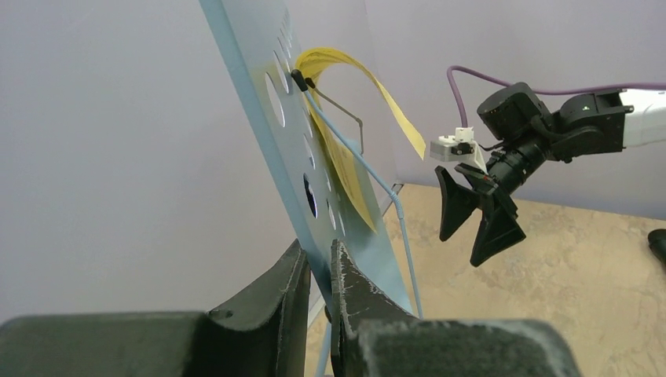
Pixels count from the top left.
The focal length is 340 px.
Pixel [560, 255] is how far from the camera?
75.1 centimeters

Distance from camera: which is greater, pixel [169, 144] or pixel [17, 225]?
pixel [169, 144]

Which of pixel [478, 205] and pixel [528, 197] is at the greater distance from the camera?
pixel [528, 197]

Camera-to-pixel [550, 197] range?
89.0 centimeters

